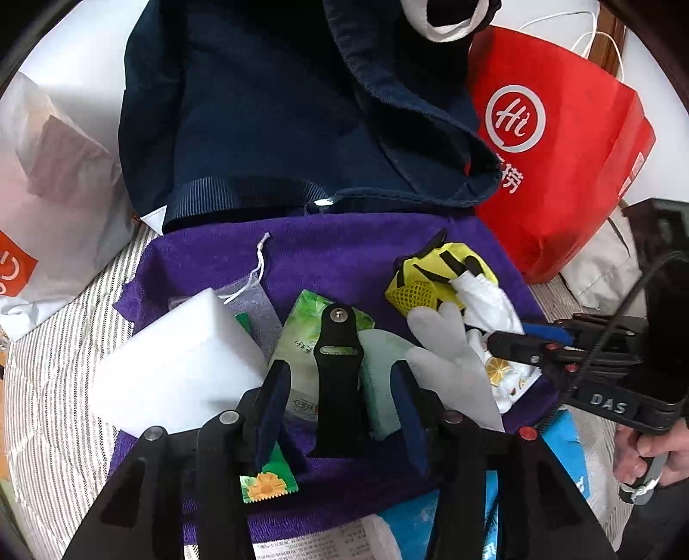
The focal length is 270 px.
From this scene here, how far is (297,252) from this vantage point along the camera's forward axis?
0.695 feet

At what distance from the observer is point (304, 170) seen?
0.218 metres

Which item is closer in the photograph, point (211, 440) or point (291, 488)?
point (211, 440)

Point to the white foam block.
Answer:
[172, 366]

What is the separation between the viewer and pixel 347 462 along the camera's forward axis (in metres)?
0.142

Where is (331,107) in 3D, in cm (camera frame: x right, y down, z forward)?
(-0.8, -18.8, 20.8)

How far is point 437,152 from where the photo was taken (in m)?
0.223

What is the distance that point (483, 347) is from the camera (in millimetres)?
187

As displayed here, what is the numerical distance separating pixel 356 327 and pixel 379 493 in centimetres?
10.0

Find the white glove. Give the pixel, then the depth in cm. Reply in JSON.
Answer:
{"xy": [448, 366], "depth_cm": 12.7}

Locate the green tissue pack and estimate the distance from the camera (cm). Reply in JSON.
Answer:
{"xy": [310, 340], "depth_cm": 15.0}

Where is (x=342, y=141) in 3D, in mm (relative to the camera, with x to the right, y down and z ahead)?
(2, -161, 237)

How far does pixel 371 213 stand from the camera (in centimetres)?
22.2

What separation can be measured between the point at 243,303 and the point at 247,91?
193 mm

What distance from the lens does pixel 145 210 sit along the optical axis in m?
0.183

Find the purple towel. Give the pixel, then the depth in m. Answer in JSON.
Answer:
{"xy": [345, 254], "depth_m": 0.224}

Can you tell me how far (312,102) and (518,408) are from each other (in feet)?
1.062

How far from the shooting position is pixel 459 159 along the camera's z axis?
23.7 cm

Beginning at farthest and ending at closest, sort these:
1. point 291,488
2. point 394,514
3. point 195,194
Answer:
point 195,194, point 291,488, point 394,514

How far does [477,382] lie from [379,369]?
0.182ft

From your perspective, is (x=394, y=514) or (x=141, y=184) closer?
(x=394, y=514)
